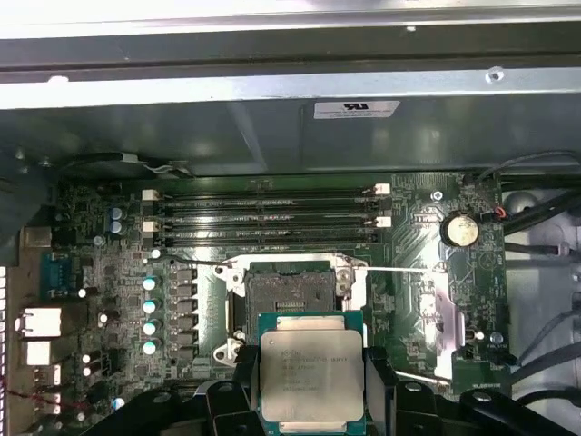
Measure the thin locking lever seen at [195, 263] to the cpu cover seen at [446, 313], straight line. About 156 mm.
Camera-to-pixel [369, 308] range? About 238 mm.
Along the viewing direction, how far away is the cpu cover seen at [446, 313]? About 191 mm.
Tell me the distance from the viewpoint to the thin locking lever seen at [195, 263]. About 241 mm.
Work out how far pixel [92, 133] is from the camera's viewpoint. About 160 mm.
